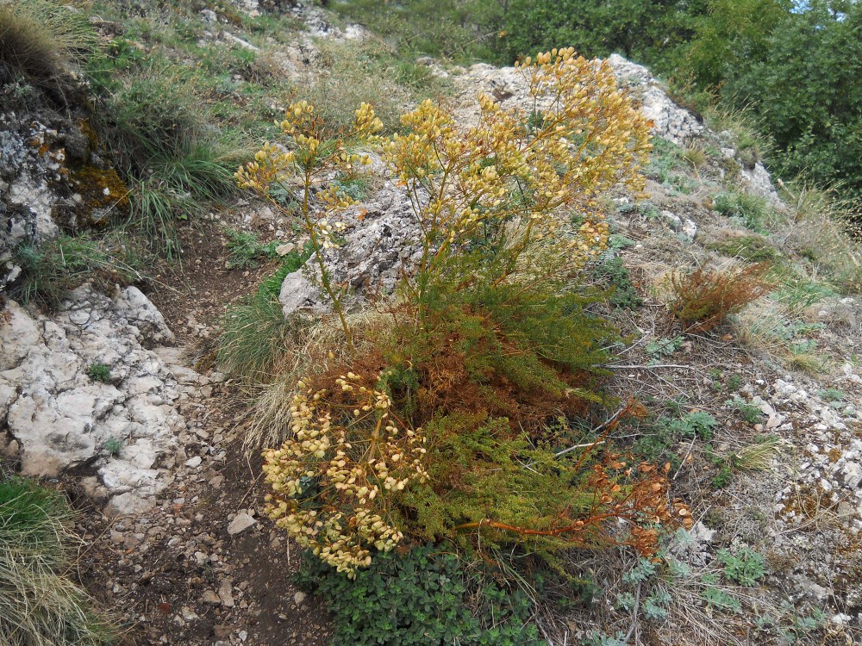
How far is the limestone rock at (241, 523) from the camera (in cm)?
289.3
